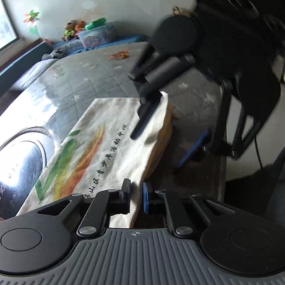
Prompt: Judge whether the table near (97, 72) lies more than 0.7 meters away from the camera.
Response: no

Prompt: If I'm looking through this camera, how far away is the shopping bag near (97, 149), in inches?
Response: Close to 8.5 inches.

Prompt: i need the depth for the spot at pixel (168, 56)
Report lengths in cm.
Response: Somewhere near 13.2 centimeters.

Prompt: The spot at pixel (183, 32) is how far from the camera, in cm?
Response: Around 11.7 centimeters.

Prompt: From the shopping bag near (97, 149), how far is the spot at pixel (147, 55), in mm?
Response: It comes to 136 millimeters.

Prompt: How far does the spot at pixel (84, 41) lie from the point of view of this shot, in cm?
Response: Somewhere near 167.3 centimeters.

